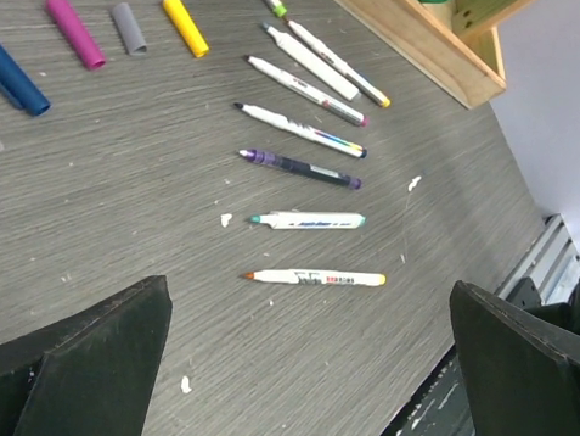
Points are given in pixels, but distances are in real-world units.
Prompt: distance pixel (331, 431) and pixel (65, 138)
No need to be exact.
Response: Approx. 25cm

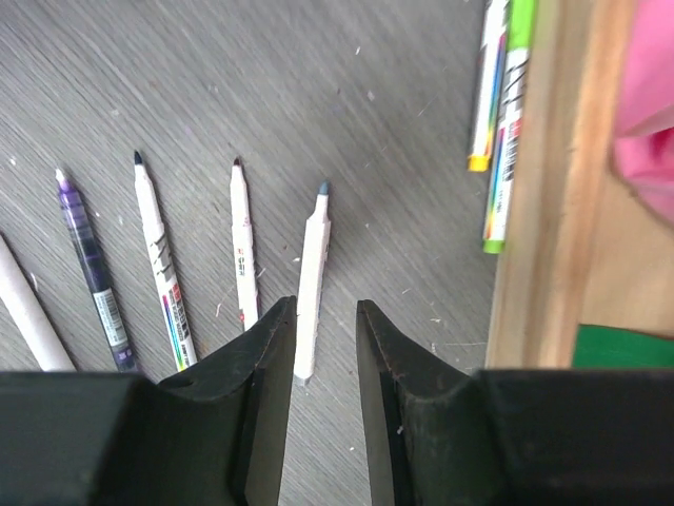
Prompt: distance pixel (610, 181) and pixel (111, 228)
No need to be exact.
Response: Approx. 26cm

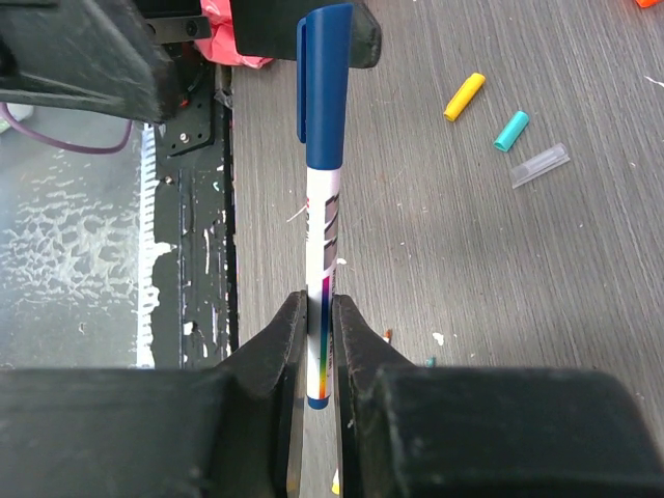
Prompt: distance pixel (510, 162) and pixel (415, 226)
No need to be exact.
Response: Approx. 9cm

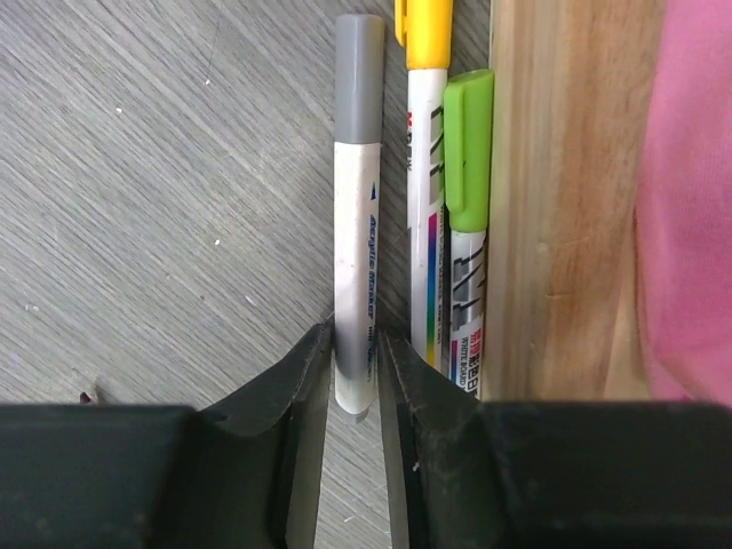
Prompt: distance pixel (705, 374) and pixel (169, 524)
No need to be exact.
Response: Approx. 13cm

